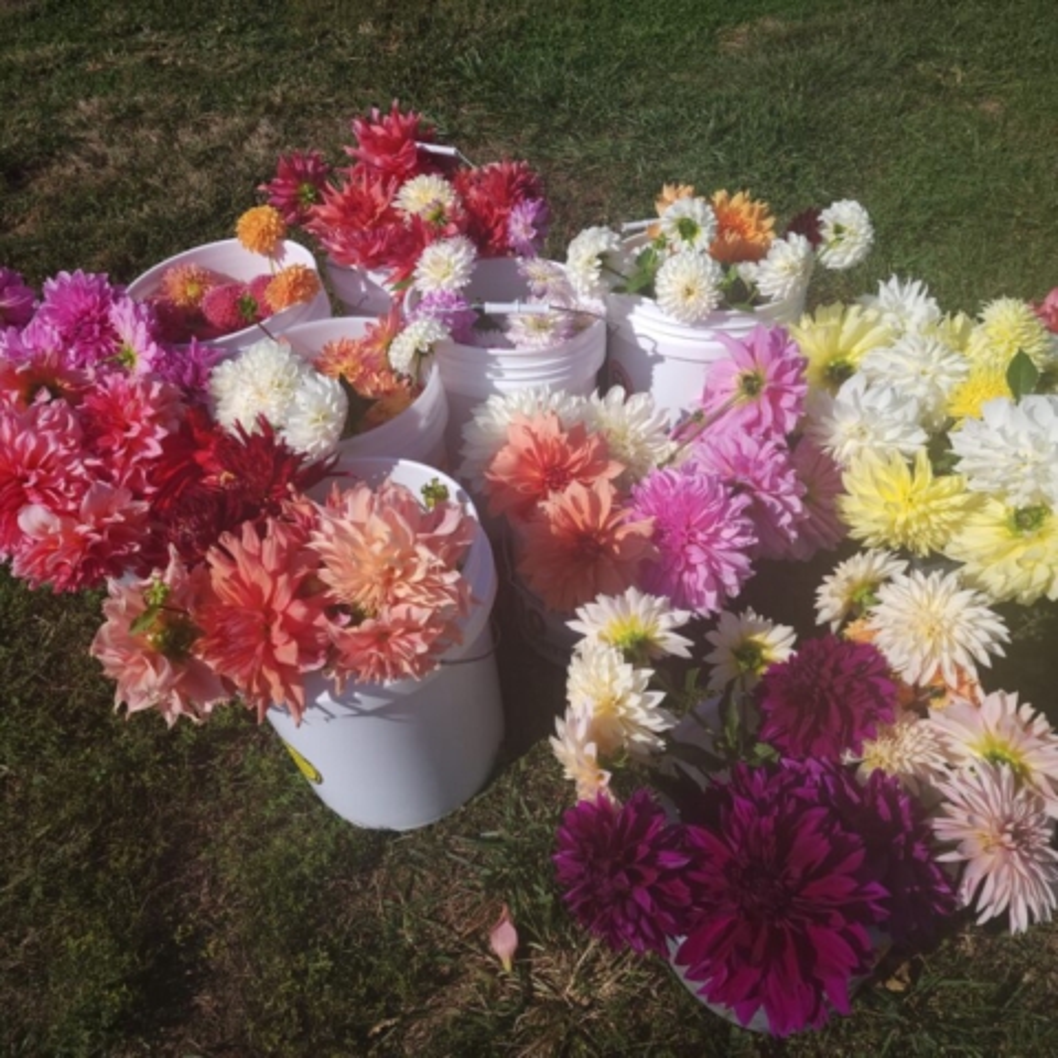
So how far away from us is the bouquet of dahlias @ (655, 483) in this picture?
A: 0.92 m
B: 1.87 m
B
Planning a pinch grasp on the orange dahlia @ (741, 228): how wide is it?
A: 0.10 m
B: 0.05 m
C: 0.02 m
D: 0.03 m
A
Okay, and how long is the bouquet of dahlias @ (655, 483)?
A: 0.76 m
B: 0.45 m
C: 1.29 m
B
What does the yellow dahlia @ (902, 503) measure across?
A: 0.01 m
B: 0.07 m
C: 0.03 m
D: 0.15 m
D
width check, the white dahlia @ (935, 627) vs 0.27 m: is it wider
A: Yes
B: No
B
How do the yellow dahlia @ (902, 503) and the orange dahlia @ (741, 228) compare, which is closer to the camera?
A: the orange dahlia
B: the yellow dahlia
B
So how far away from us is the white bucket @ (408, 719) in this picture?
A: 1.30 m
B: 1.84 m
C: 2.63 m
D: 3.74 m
B
